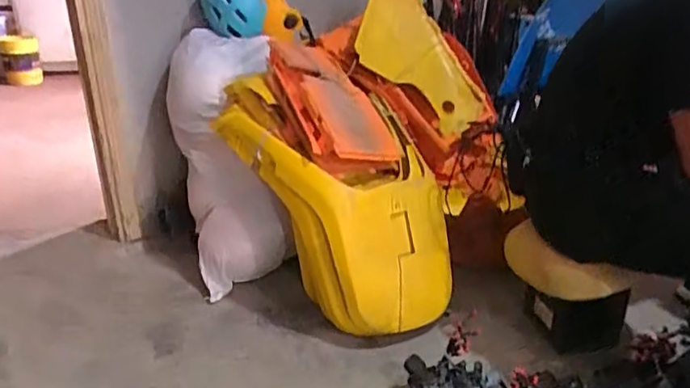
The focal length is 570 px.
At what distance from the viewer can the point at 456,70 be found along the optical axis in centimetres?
181.6

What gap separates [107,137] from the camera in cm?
159.2

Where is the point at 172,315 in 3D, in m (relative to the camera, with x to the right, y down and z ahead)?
(-0.425, 0.300, 1.415)

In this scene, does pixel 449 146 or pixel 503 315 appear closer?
pixel 503 315

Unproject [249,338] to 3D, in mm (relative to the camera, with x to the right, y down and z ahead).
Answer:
(-220, 331, 1318)

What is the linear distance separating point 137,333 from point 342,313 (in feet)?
1.561

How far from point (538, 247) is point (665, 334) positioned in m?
0.301

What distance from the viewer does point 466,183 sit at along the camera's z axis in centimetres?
179.2

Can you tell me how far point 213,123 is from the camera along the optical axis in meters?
1.541

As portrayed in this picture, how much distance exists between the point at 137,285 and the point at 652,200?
1232mm

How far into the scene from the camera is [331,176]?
1.324m

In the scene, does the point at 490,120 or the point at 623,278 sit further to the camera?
the point at 490,120

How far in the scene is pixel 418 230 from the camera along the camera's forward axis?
136.2cm

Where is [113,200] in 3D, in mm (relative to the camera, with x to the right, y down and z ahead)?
(-694, 21, 1721)

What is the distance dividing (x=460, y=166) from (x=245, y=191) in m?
0.670

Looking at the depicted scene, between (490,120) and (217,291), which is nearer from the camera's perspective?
(217,291)

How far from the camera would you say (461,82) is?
72.04 inches

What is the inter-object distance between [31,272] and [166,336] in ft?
1.701

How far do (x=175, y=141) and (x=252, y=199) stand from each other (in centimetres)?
30.1

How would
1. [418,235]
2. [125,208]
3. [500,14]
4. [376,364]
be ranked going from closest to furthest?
[376,364]
[418,235]
[125,208]
[500,14]

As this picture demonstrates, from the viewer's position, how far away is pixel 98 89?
4.907 ft

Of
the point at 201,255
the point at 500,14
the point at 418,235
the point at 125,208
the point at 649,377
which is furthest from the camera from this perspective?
the point at 500,14

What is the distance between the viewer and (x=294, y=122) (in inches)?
55.73
